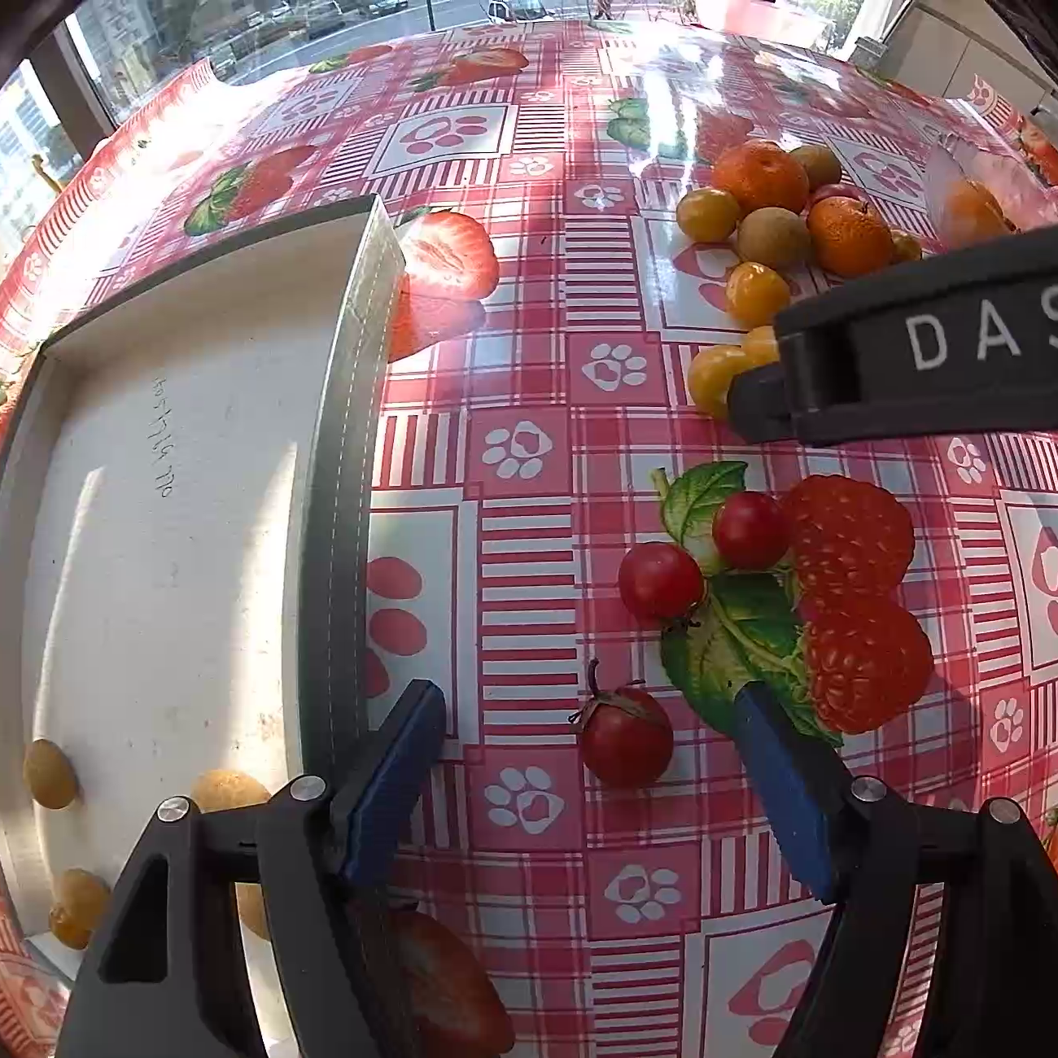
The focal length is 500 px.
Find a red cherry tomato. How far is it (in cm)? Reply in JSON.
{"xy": [748, 526], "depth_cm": 11.9}
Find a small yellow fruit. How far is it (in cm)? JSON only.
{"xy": [707, 215], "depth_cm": 15.0}
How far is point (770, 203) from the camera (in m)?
0.149
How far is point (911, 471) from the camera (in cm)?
14.2
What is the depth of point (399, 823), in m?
0.081
